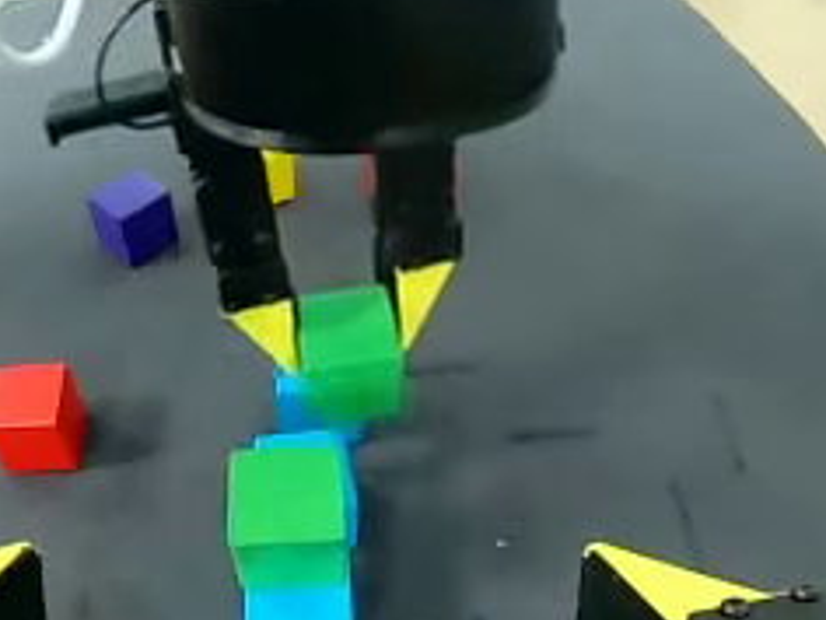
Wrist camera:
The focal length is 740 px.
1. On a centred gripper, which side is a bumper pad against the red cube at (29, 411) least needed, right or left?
right
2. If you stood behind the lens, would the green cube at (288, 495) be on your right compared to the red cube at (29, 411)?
yes
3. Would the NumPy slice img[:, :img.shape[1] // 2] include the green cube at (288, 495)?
yes
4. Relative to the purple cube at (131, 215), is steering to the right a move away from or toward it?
away from
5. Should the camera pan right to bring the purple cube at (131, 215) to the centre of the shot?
no
